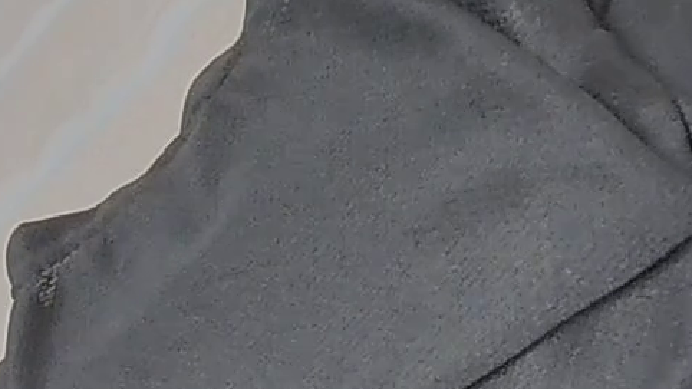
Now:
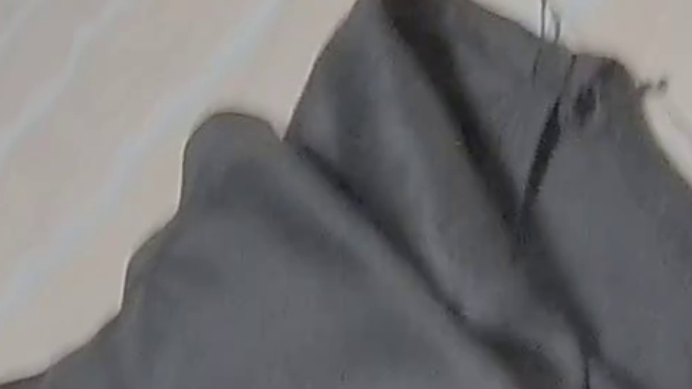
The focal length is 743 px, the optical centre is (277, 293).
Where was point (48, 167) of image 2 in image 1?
[89, 36]
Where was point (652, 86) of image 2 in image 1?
out of view
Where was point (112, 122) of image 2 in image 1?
out of view
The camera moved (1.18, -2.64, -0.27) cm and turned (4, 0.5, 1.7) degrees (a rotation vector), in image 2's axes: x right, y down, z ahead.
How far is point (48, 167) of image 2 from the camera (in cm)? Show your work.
In image 1: (89, 36)
Lens distortion: too large to triangulate
Depth: about 26.9 cm
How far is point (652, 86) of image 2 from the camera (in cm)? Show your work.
In image 1: out of view, so can't triangulate
Depth: about 13.8 cm
